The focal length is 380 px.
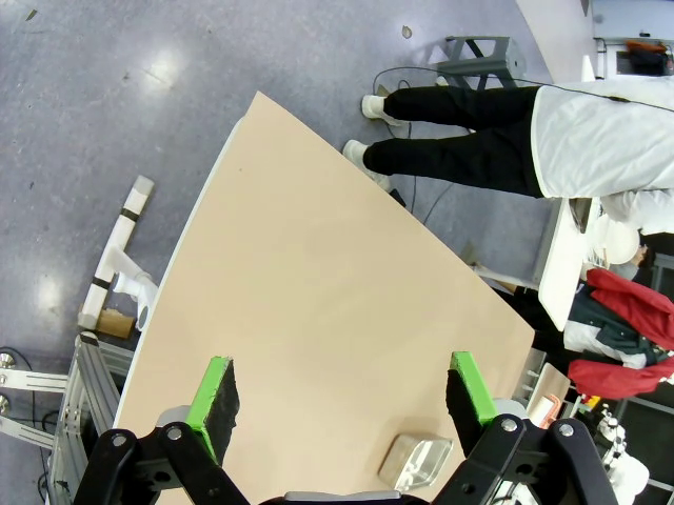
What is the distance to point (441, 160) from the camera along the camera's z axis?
3.786 ft

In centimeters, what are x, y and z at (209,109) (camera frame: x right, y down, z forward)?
(-42.0, -49.2, 115.7)

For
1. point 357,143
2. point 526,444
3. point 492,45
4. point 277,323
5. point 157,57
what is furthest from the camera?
point 492,45

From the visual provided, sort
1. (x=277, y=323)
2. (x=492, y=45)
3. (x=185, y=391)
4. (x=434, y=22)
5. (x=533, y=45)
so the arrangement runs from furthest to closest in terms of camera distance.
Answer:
(x=533, y=45) → (x=492, y=45) → (x=434, y=22) → (x=277, y=323) → (x=185, y=391)

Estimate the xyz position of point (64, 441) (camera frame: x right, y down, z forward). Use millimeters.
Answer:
(-732, 494, 762)

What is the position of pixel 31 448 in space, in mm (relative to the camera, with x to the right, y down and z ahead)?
(-1003, 627, 851)

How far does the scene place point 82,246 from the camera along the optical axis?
0.961m

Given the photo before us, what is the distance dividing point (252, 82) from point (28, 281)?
38.98 inches

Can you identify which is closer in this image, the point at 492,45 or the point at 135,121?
the point at 135,121

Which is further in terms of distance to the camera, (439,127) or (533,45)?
(533,45)

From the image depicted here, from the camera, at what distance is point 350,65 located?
152.6 cm

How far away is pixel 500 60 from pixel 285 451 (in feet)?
6.479

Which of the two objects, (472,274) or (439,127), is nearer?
(472,274)

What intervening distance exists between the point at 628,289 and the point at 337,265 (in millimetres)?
1871

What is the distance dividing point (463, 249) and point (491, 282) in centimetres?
26.8

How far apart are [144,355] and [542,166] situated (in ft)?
3.322

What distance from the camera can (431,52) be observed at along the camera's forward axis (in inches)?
73.56

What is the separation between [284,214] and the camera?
439mm

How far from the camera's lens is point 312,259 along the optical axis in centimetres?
47.7

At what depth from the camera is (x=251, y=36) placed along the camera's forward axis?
1200mm

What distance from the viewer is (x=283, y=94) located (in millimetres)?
1337

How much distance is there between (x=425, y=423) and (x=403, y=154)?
895 millimetres

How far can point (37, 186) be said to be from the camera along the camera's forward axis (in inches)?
33.05
